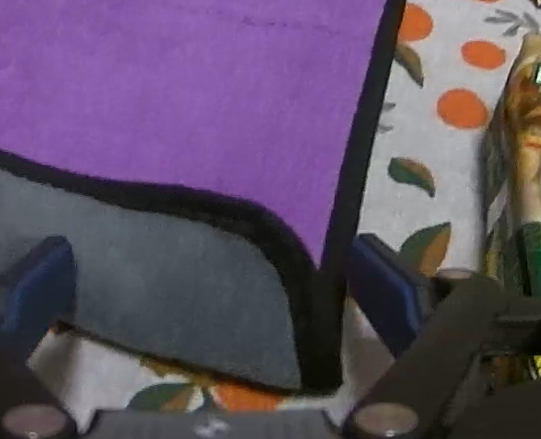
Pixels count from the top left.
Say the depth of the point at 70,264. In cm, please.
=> 13.1
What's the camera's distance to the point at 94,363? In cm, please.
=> 17.0
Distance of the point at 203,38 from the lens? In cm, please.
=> 23.9
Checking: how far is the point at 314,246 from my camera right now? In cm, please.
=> 18.8
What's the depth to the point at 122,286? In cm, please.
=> 16.8
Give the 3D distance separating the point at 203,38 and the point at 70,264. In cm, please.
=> 14.0
